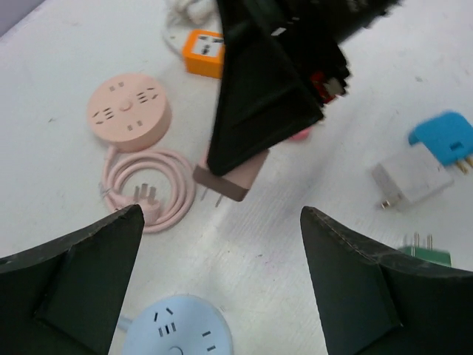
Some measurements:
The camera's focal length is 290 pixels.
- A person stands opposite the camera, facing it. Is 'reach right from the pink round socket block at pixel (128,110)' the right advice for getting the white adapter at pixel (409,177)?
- no
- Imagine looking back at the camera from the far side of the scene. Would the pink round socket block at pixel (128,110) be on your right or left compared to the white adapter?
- right
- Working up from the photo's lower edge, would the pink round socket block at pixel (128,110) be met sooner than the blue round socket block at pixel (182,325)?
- no
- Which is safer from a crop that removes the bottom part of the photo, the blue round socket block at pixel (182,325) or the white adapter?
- the white adapter
